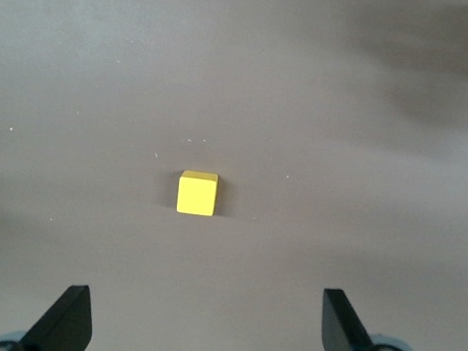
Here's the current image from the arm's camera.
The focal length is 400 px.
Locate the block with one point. (195, 192)
